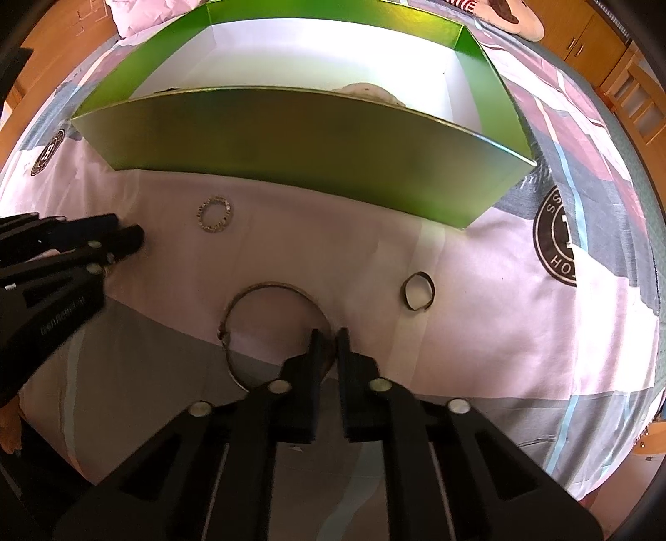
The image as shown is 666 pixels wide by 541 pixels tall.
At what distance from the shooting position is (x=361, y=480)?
104mm

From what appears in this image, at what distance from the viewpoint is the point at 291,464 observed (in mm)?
106

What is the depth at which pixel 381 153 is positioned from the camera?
0.10m

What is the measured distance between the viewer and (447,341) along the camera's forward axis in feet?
0.42

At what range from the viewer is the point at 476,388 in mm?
120

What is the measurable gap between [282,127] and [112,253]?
0.368 feet

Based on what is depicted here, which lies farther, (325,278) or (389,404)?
(325,278)

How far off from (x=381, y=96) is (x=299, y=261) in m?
0.11

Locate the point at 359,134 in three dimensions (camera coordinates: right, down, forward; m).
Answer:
(0.013, -0.057, 0.095)

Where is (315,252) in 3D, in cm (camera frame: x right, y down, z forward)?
(-0.7, -1.0, 13.7)

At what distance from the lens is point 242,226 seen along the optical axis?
5.44 inches

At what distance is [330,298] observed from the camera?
0.429 ft

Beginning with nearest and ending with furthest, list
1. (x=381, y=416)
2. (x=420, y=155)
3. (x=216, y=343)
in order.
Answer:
(x=381, y=416), (x=420, y=155), (x=216, y=343)

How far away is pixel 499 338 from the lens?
0.13 m

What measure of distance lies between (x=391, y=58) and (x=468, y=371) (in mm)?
293

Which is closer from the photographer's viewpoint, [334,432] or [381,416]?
[381,416]

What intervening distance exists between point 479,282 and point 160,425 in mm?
209
